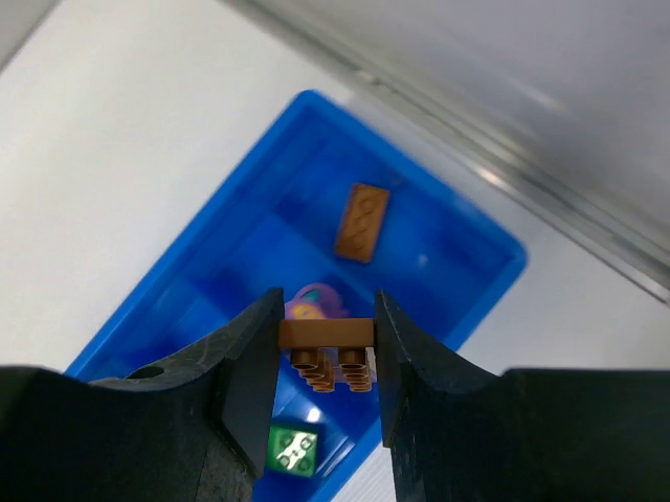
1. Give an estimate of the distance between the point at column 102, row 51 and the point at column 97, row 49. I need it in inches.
0.2 inches.
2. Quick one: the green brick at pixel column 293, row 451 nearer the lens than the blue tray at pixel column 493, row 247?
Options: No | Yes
No
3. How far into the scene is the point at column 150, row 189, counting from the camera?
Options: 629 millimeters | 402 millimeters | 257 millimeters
402 millimeters
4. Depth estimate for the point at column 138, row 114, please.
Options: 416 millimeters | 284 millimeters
416 millimeters
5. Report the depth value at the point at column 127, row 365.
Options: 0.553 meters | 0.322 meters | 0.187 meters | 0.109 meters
0.322 meters
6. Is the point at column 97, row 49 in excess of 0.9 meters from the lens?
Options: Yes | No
No
